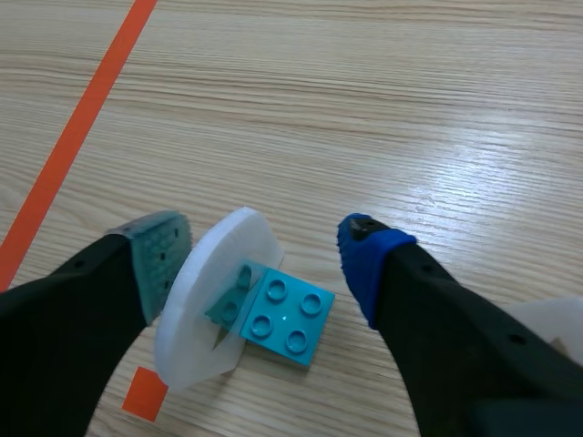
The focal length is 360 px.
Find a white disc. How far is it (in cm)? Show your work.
Position in the image: (241, 240)
Endpoints: (177, 388), (254, 210)
Span in pixels = √((254 − 177)² + (388 − 210)²) = 194 px
True span ≈ 6.5 cm
Depth = focal length × true span ÷ span in pixels = 360 × 6.5 ÷ 194 = 12.1 cm
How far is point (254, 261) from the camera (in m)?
0.143
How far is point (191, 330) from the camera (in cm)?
11.4
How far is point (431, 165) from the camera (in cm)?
19.0
